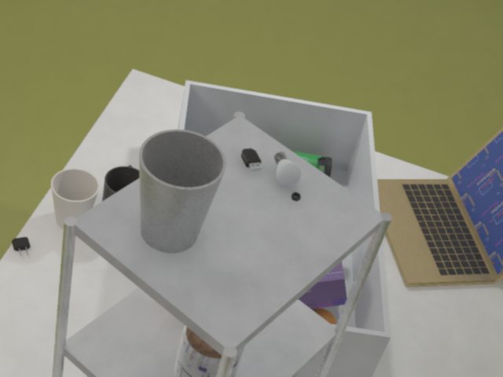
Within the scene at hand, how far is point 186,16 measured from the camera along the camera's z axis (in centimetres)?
355.5

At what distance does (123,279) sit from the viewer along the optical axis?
1.829 meters

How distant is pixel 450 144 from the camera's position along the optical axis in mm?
3310

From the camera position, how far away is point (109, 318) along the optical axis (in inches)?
47.32

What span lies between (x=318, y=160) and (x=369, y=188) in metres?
0.180

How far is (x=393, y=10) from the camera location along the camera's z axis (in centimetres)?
385.5

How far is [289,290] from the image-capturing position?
1.002 meters

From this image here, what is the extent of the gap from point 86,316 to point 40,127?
1.349 meters

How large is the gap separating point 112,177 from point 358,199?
2.858 feet

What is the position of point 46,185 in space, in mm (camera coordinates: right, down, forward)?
(-596, -8, 2813)

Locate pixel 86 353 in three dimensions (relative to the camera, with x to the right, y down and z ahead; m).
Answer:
(-0.197, 0.197, 1.159)

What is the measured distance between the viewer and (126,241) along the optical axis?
100.7 cm

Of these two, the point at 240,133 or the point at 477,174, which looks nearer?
the point at 240,133

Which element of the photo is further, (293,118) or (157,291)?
(293,118)

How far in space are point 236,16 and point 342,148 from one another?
5.293 feet

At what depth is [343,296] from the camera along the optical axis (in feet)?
5.688

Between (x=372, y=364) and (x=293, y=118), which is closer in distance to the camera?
(x=372, y=364)

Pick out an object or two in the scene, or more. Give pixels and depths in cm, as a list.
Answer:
- bulb (286, 170): 109.5 cm
